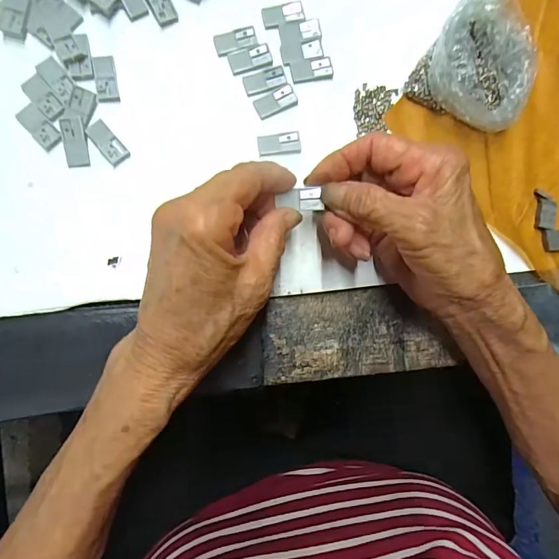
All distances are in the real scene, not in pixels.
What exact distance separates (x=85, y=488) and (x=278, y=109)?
9.45 inches

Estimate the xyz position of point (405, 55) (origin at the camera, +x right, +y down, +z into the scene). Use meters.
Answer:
(0.087, -0.156, 0.287)

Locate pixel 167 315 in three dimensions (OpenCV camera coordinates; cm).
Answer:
(-4.9, 1.6, 18.1)

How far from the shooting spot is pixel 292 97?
0.895ft

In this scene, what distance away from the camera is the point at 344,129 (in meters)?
0.28

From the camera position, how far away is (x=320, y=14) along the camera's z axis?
27.7cm

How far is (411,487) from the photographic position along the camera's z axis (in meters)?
0.28

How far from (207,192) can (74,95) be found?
12.9 centimetres

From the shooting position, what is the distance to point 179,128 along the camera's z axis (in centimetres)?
26.4

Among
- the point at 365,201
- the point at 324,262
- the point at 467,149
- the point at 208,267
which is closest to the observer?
the point at 208,267

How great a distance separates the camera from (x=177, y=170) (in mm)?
261

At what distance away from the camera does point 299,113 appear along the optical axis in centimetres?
27.3

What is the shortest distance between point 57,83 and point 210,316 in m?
0.18

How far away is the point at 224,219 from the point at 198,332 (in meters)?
0.05

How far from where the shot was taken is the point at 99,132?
253mm

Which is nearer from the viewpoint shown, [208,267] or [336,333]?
[208,267]

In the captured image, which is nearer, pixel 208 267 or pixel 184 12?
pixel 208 267

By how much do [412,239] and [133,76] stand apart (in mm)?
202

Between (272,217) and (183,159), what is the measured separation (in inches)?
3.32

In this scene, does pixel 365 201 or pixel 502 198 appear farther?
pixel 502 198

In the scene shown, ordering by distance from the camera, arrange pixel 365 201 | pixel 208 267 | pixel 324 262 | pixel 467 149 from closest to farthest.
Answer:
pixel 208 267 → pixel 365 201 → pixel 324 262 → pixel 467 149

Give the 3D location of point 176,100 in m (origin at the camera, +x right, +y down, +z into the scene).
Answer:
(-0.066, -0.115, 0.266)

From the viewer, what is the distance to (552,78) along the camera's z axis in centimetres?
30.5
